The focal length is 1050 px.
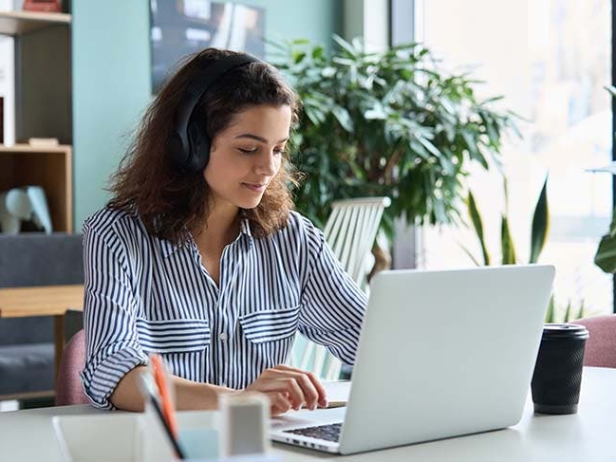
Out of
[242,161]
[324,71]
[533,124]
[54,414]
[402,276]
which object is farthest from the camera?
[533,124]

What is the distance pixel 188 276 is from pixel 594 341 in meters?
0.92

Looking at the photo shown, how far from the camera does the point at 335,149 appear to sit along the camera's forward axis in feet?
14.3

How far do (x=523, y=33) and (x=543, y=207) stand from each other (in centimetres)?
185

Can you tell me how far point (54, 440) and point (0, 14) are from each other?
3.42 m

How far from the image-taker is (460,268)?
1216 mm

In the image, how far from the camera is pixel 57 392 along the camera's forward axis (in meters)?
1.86

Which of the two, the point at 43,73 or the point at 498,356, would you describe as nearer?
the point at 498,356

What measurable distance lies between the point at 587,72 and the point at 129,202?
3695mm

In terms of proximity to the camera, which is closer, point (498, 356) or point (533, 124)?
point (498, 356)

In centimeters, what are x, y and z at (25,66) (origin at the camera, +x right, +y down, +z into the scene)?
(-128, -74, 471)

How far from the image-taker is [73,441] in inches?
38.9

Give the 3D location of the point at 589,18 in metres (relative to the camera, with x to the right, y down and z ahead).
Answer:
(1.32, -1.00, 4.91)

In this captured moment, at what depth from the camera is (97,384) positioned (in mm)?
1522

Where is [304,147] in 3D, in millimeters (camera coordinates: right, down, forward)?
(-16, -351, 4395)

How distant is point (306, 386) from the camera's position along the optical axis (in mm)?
1353

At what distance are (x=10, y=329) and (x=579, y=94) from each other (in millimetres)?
2878

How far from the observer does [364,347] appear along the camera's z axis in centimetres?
115

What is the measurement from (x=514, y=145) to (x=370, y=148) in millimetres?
661

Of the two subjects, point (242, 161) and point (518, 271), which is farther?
point (242, 161)

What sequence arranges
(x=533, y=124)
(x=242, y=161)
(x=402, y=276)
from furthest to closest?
(x=533, y=124) > (x=242, y=161) > (x=402, y=276)

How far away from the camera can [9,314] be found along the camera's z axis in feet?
10.2

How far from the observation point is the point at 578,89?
512 cm
